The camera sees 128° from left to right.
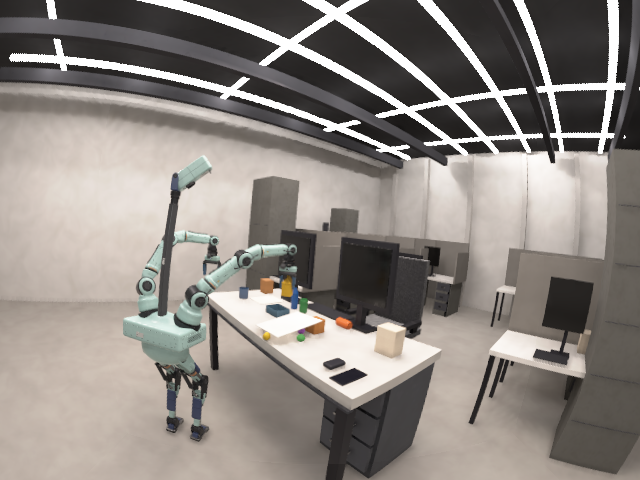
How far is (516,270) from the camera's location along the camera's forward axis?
4.294m

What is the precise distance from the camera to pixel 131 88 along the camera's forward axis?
2790mm

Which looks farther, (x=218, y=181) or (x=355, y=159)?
(x=355, y=159)

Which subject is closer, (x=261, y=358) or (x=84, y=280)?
(x=261, y=358)

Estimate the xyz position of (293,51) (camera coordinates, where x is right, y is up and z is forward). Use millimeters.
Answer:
(-288, 2048, 2632)

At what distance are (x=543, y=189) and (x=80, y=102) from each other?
8.110m

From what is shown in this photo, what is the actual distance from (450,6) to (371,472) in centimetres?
332.1

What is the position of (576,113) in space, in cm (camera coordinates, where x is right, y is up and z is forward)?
(349.0, 172.1, 249.5)

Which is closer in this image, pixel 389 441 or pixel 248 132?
pixel 389 441

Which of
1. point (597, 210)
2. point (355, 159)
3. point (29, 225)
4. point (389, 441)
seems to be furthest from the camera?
point (355, 159)

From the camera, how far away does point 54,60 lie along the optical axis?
6.163 feet

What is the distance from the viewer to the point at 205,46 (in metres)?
2.298

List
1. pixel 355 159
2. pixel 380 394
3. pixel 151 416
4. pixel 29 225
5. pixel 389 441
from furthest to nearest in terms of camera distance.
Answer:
pixel 355 159, pixel 29 225, pixel 151 416, pixel 389 441, pixel 380 394

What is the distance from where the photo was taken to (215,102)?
359.8 cm

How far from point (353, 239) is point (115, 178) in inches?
148.90

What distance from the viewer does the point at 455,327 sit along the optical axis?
4.100 metres

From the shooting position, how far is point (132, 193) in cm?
370.0

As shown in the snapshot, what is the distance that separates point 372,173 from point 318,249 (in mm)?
4397

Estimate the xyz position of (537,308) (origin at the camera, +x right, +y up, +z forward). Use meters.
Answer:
(1.846, -0.581, 1.888)

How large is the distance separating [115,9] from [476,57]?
11.601ft

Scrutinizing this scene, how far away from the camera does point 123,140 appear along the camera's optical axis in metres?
3.485

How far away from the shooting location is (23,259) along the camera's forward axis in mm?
2565

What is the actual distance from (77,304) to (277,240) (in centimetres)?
328.5
